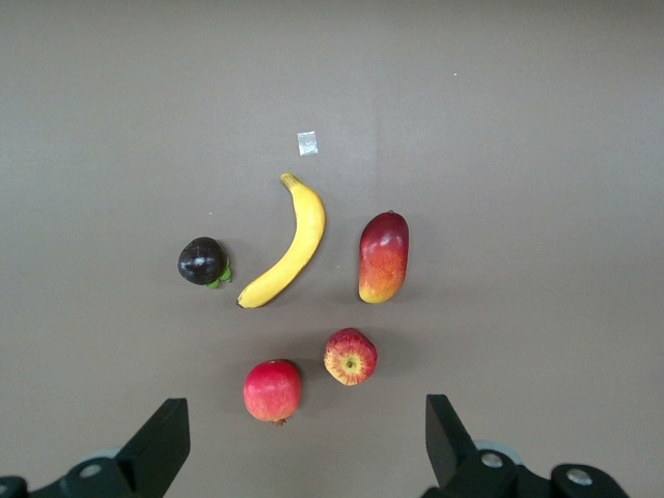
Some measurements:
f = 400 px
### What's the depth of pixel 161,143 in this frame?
54.1 centimeters.

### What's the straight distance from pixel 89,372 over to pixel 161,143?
34.8 centimeters.

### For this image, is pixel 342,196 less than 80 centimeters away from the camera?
Yes.

